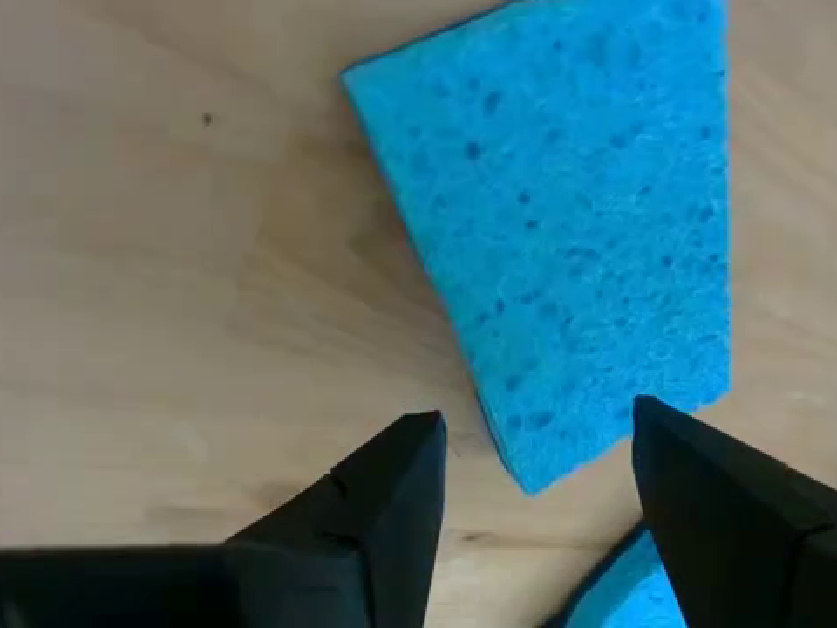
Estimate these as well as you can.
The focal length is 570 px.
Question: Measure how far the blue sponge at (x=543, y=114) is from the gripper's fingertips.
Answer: About 55 millimeters.

